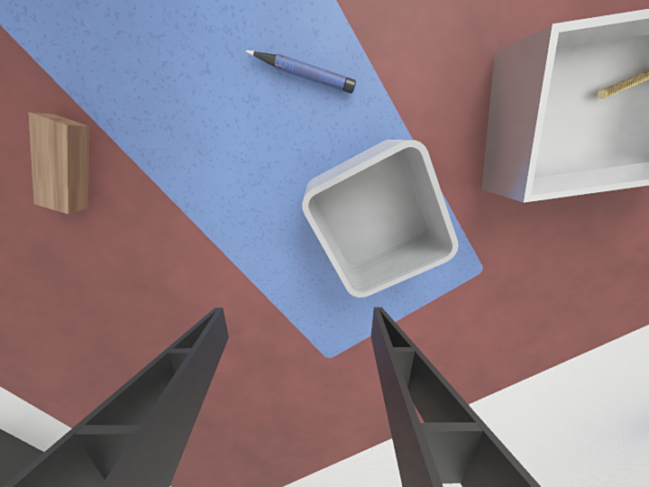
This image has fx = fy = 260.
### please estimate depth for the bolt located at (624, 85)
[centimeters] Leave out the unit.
21.1

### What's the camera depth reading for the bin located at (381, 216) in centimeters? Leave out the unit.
25.8

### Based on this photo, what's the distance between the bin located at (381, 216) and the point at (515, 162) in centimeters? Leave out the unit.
11.5

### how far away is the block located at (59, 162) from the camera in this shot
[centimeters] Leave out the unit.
21.5

